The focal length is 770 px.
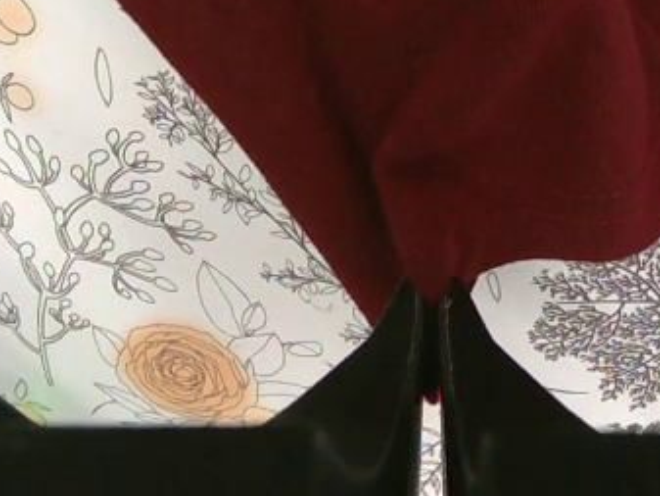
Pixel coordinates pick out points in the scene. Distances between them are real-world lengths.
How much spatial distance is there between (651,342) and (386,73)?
92 mm

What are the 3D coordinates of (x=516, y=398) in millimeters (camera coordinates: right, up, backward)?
(21, -17, -86)

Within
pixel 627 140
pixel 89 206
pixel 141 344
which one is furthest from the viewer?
pixel 141 344

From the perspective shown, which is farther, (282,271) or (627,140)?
(282,271)

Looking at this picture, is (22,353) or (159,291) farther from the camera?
(22,353)

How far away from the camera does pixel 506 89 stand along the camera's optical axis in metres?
0.138

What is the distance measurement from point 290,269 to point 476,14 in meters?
0.084

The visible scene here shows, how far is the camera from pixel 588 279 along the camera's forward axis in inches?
6.80

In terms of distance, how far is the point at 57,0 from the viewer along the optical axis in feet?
0.539

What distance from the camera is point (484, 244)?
16.3 centimetres

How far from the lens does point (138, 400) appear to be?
0.798ft

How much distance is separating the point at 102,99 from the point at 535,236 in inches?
3.94

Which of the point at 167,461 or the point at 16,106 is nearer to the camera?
the point at 167,461

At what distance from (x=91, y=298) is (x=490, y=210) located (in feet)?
0.383

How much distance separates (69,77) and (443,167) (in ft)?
0.280

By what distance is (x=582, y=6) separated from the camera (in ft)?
0.407

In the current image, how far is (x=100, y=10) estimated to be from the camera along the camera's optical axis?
6.43 inches

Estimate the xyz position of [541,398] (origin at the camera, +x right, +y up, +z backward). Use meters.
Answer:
(0.024, -0.017, -0.087)

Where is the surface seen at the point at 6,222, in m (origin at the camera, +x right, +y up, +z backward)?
(-0.082, 0.007, -0.209)

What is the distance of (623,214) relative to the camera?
5.97 inches

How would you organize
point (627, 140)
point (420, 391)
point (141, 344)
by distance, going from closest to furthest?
point (420, 391), point (627, 140), point (141, 344)

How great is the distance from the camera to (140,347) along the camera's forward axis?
227mm
